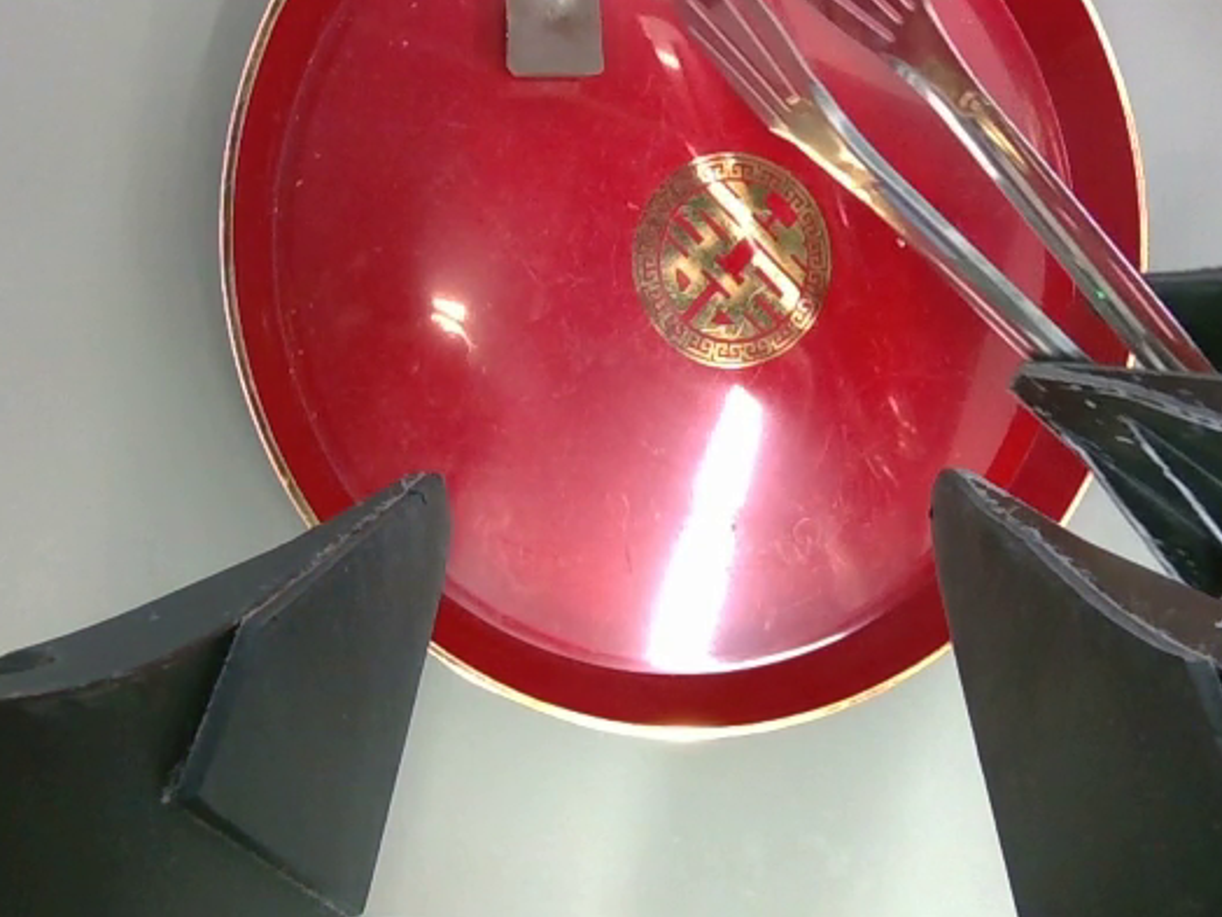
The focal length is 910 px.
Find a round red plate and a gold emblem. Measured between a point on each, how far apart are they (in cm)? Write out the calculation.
Round red plate: pixel (693, 505), depth ~ 30.4 cm
Gold emblem: pixel (733, 241), depth ~ 30.0 cm
Offset in the image plane ~ 8.8 cm
Depth offset = 30.4 - 30.0 = 0.4 cm
Straight-line distance = sqrt(offset in the image plane**2 + depth offset**2) = sqrt(8.8**2 + 0.4**2) = 8.8 cm
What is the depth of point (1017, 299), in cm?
25.6
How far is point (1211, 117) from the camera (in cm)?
36.7
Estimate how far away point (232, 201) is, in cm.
23.9
